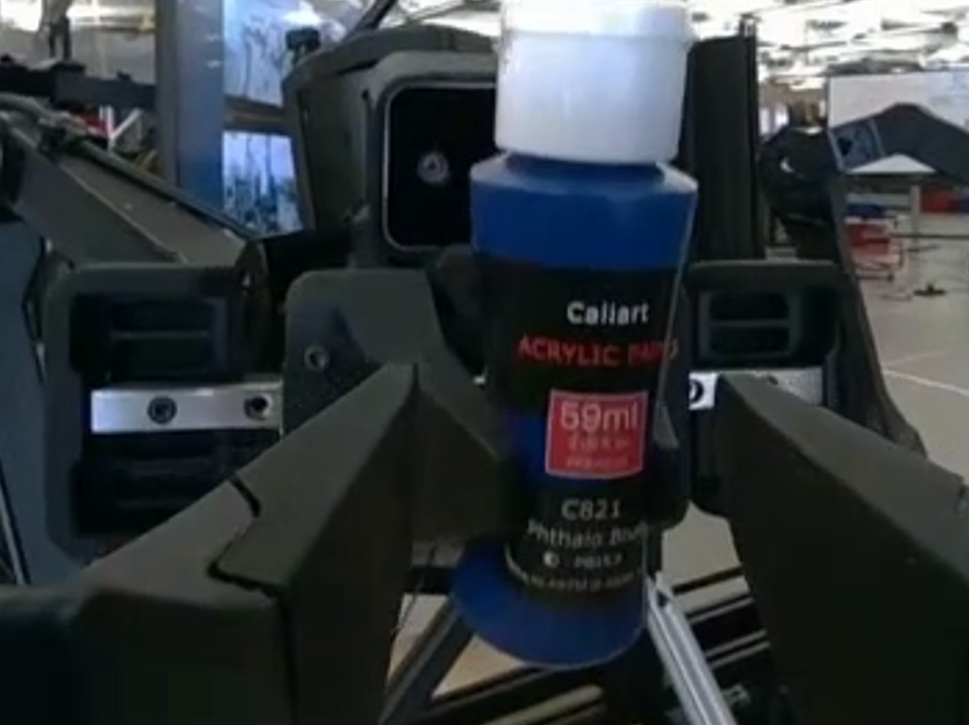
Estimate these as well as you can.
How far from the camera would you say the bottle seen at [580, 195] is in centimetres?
11.5 cm
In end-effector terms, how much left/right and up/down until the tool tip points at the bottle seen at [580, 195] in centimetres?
right by 0.2 cm; up by 2.3 cm
